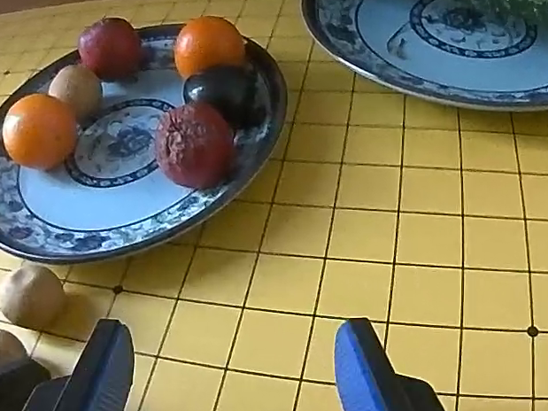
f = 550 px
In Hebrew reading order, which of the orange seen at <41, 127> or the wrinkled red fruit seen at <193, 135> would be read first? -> the wrinkled red fruit
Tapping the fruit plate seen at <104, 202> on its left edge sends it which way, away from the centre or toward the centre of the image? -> toward the centre
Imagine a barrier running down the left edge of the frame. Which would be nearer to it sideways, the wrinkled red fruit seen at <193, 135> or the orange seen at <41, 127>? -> the orange
